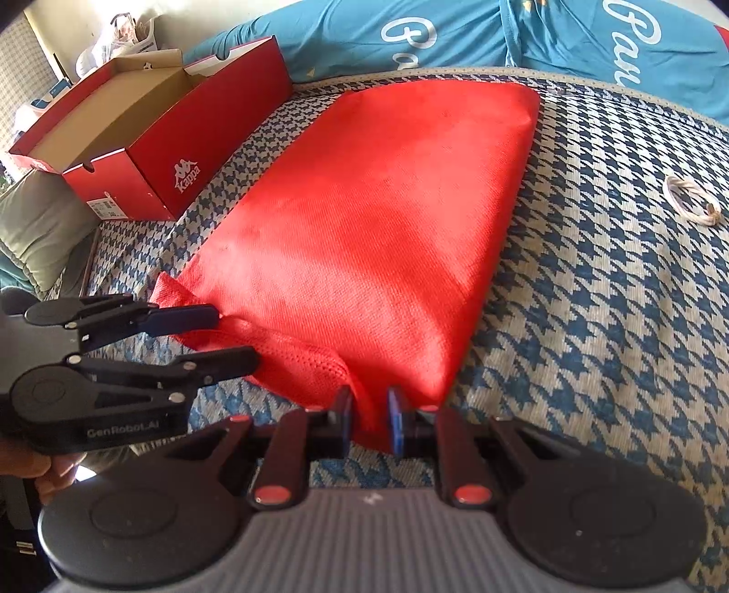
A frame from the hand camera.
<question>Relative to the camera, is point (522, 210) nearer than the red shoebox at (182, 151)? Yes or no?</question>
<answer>yes</answer>
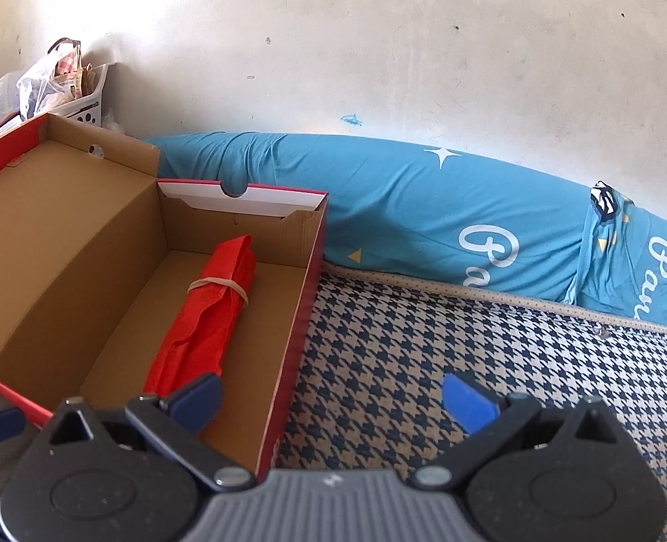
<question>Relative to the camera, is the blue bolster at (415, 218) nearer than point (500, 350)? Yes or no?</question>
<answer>no</answer>
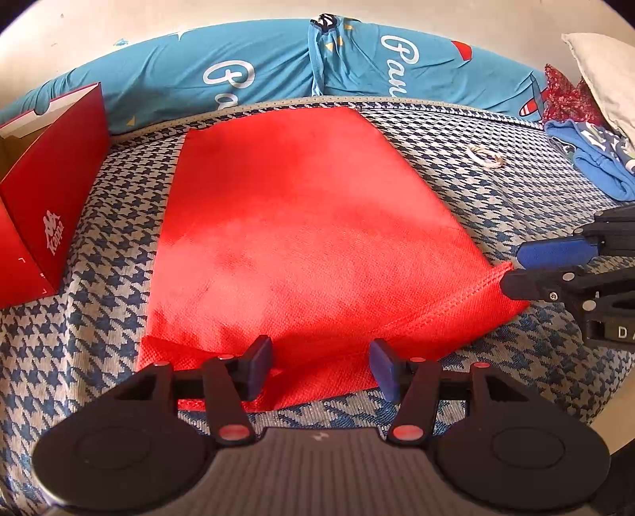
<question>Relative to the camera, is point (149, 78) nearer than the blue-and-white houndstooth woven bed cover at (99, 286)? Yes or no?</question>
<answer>no</answer>
